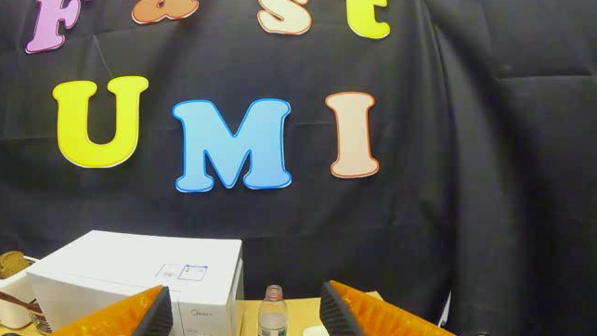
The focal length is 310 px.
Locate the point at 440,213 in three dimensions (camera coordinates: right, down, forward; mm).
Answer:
(490, 169, 921)

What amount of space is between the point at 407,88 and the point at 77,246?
1.10m

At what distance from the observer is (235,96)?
851 mm

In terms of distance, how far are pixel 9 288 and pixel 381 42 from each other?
1362mm

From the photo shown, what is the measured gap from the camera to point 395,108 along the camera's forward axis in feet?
3.14

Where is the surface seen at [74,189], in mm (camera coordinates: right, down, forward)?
(-698, 82, 741)

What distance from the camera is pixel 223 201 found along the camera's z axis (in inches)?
34.02

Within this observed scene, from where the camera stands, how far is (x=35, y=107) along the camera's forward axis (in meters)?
0.68

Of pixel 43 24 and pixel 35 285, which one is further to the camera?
pixel 43 24

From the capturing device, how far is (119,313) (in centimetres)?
9.8

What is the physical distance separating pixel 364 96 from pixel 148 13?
0.78m

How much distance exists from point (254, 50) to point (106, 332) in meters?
0.92

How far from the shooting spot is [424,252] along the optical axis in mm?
956

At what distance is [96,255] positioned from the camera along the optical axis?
48.0 cm

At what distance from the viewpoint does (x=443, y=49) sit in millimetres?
877

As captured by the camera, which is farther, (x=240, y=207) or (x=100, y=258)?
(x=240, y=207)

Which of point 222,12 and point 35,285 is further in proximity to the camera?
point 222,12

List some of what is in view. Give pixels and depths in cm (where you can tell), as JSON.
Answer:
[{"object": "bottle", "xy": [273, 323], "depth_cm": 50.0}, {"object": "toaster", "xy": [1, 286]}, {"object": "shut microwave", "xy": [124, 262], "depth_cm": 47.7}]
